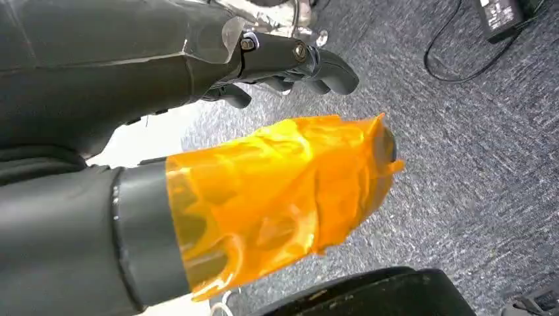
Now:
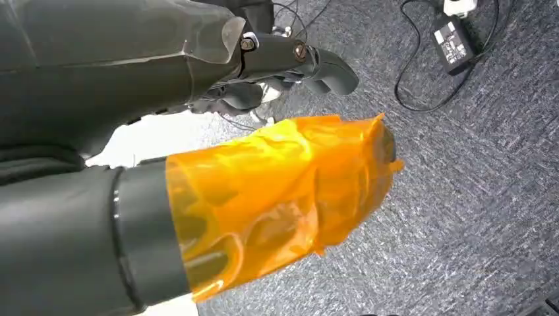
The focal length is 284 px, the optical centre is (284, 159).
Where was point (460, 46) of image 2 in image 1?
[507, 9]
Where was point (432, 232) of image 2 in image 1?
[446, 208]
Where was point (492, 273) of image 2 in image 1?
[504, 254]
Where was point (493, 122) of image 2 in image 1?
[531, 97]
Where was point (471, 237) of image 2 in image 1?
[487, 217]
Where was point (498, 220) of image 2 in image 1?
[520, 202]
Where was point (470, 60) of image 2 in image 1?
[516, 26]
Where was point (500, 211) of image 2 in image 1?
[524, 192]
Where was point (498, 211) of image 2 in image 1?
[521, 192]
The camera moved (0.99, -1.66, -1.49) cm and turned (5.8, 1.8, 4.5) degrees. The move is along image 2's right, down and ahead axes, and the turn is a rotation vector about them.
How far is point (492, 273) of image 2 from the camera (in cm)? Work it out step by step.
In image 1: (504, 254)
Lens distortion: small
With the camera's turn undone = (504, 254) rotated by (-5.8, -1.8, -4.5) degrees = (506, 267)
Parallax in x = 506 − 492 = 14 px
Pixels from centre = 506 − 284 = 222 px
Depth = (focal length × move right − pixels from centre × move ahead) ÷ parallax = (284 × 0.99 − 222 × (-1.49)) ÷ 14 = (281.16 − (-330.78)) ÷ 14 = 611.94 ÷ 14 = 43.7 cm
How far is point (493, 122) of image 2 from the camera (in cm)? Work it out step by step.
In image 1: (531, 97)
Lens distortion: small
With the camera's turn undone = (531, 97) rotated by (-5.8, -1.8, -4.5) degrees = (507, 110)
Parallax in x = 507 − 493 = 14 px
Pixels from centre = 507 − 284 = 223 px
Depth = (focal length × move right − pixels from centre × move ahead) ÷ parallax = (284 × 0.99 − 223 × (-1.49)) ÷ 14 = (281.16 − (-332.27)) ÷ 14 = 613.43 ÷ 14 = 43.8 cm
